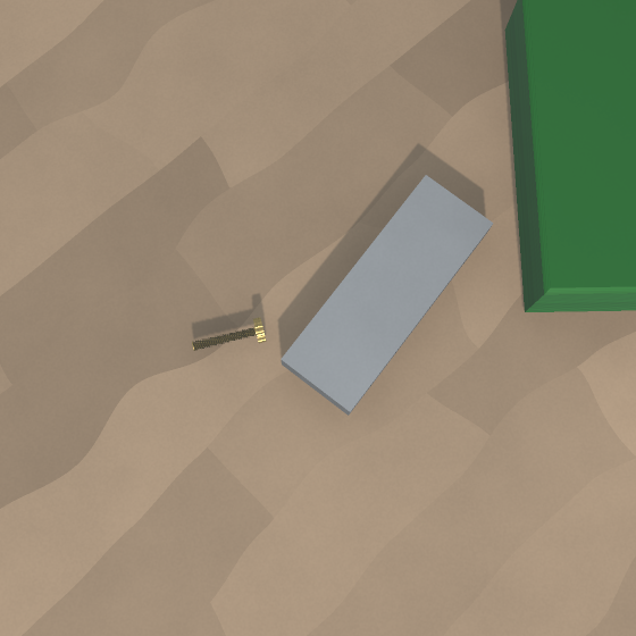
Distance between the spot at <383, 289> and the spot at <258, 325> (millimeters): 36 mm
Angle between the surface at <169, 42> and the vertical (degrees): 90°
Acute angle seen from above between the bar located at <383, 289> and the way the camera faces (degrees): 34°
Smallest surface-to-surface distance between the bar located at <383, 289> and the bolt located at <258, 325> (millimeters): 7 mm
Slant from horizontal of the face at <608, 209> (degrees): 0°
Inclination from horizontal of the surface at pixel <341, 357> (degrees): 0°
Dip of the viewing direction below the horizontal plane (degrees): 78°
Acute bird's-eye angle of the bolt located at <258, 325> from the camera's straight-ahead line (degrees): 72°
